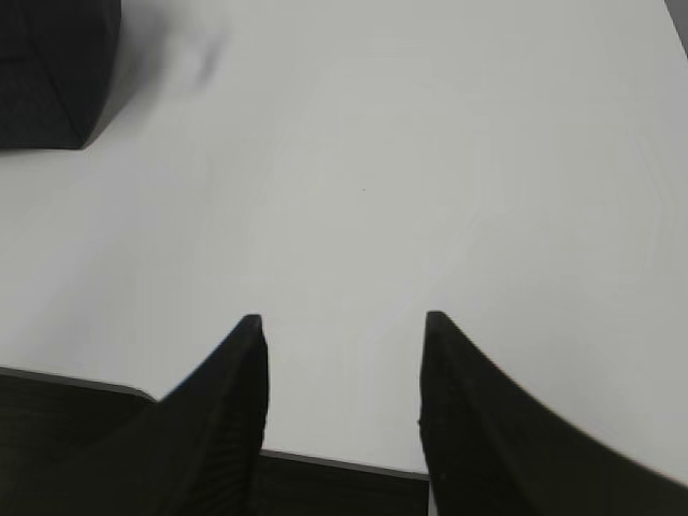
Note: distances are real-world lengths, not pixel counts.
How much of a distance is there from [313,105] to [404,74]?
103mm

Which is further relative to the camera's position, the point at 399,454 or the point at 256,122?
the point at 256,122

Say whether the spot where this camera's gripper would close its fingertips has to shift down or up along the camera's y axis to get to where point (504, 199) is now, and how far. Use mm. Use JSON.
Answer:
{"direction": "up", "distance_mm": 59}

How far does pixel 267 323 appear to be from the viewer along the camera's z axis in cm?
37.2

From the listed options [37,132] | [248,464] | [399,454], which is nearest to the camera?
[248,464]

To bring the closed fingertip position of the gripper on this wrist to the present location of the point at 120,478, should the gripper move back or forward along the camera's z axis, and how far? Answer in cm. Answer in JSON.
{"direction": "back", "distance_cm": 5.9}

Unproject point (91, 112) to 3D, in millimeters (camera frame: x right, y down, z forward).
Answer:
(-219, -109, 458)

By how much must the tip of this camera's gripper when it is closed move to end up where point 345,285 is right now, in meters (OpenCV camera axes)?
(0.001, 0.009, 0.271)

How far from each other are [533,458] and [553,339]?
0.333 meters

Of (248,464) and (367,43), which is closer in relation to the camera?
(248,464)

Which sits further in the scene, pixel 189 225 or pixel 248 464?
pixel 189 225

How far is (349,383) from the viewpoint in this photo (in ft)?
1.149

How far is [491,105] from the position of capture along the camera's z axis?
20.18 inches

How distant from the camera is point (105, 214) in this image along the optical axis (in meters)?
0.419

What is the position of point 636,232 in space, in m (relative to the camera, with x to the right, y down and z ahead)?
(0.235, -0.005, 0.431)

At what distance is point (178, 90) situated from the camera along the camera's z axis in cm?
50.5

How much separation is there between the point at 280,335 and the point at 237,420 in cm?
28.3

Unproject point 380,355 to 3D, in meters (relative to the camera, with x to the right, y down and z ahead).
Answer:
(0.023, 0.080, 0.362)

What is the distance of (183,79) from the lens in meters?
0.514

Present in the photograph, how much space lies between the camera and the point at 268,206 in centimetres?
43.1

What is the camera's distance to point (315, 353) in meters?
0.361

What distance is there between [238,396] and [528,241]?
0.372 m

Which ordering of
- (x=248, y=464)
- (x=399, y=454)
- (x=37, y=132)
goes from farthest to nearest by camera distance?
(x=37, y=132) > (x=399, y=454) > (x=248, y=464)

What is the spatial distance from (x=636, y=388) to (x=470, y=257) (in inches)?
5.56

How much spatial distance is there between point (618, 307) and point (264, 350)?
1.160 feet

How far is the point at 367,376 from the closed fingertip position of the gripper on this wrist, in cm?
24.2

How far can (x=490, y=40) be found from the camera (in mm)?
573
